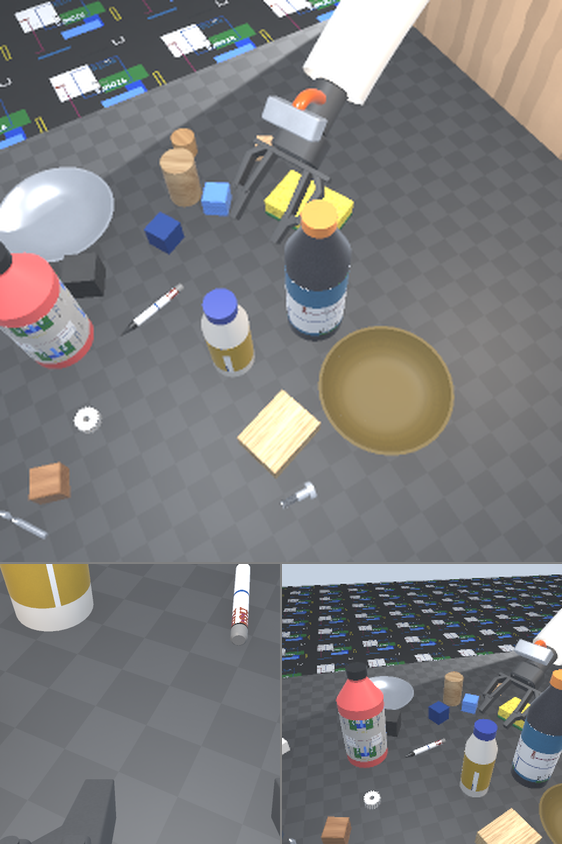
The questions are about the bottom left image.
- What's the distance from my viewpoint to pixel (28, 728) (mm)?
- 173mm.
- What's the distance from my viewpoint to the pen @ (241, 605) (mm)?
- 210mm.
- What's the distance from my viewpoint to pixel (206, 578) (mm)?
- 242mm.
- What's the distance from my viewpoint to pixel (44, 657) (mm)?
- 201mm.
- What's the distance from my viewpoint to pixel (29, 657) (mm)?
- 201mm.
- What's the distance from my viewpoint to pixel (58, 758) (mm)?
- 163mm.
